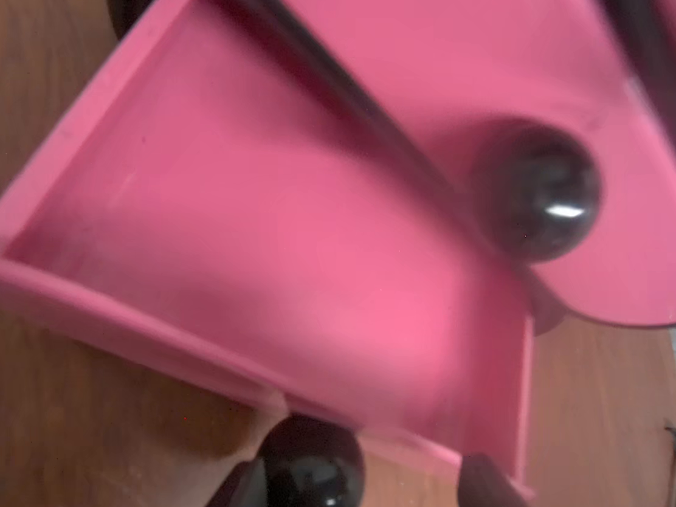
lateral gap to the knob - left: 0.5 in
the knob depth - 3.5 in
